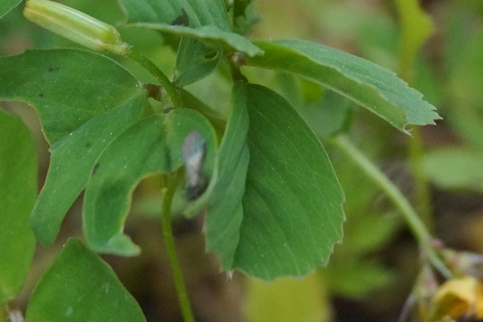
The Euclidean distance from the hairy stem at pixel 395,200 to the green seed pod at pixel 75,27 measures 0.9 inches.
